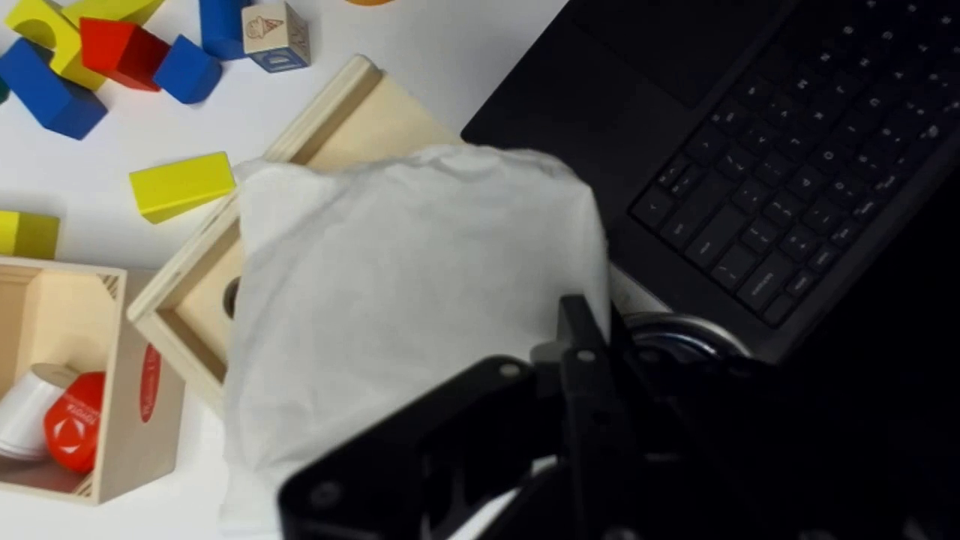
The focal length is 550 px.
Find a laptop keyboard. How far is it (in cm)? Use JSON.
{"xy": [835, 117], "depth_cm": 30.4}
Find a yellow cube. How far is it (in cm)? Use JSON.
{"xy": [175, 186], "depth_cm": 35.2}
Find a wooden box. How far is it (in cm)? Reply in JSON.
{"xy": [361, 124], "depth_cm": 21.4}
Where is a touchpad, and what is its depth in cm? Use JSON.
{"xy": [678, 38], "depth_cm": 32.1}
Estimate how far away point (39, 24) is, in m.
0.36
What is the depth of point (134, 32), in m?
0.34
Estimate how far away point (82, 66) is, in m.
0.36
